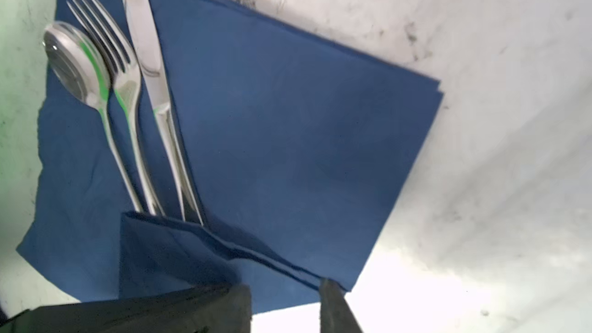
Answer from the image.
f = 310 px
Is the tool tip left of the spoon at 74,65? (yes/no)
No
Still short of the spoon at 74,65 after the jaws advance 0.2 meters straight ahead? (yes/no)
No
